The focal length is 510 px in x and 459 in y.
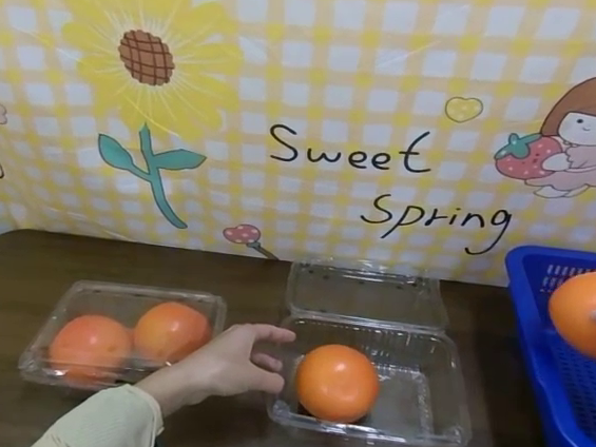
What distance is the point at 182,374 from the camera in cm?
38.8

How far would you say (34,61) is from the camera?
0.500 meters

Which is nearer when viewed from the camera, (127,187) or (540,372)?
(540,372)

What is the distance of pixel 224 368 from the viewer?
40.1 centimetres

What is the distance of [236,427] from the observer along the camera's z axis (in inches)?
19.14

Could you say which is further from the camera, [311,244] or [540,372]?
[311,244]

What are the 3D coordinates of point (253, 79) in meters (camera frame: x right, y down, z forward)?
(-0.041, -0.146, 0.466)

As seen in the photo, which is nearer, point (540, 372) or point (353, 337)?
point (540, 372)

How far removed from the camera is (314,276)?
2.143 feet

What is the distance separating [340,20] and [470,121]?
0.520 ft

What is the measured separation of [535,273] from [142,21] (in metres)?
0.475

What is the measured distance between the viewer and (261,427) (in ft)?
1.595

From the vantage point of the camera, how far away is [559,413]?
40.8 cm

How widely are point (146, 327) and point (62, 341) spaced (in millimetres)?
79

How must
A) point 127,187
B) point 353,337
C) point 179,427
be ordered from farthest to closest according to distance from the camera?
point 127,187
point 353,337
point 179,427

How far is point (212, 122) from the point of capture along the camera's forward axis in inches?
19.98

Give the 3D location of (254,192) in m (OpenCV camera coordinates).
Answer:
(-0.049, -0.039, 0.572)

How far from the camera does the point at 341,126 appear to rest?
1.614 feet

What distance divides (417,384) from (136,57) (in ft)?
1.494

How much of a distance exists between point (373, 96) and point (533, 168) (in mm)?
183

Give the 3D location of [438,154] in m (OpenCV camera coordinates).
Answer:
(0.135, -0.075, 0.509)

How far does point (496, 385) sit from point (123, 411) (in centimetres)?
39.4

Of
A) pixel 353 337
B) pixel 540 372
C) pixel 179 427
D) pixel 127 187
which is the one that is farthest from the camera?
pixel 127 187
